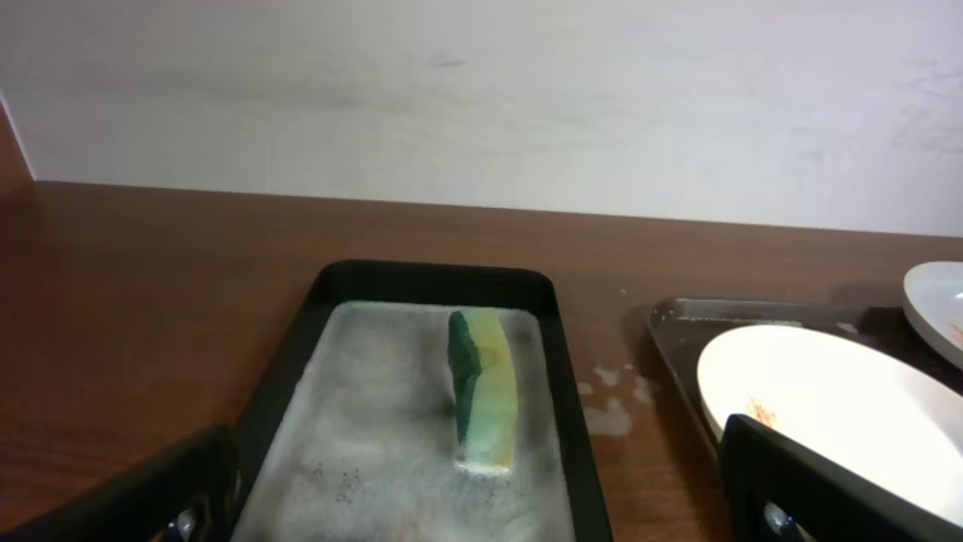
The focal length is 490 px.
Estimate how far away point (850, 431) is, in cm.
32.3
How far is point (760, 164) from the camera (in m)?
0.593
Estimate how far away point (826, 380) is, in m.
0.367
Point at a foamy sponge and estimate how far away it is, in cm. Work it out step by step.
Position in the image: (479, 354)
Edges: (475, 308), (493, 471)
Size in the image = sqrt((493 - 475)^2 + (471 - 308)^2) = 164 px
Real size ≈ 10.2 cm
Depth = focal length * real size / size in the image = 490 * 10.2 / 164 = 30.5 cm
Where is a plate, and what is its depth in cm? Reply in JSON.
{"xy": [823, 389], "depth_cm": 35.8}
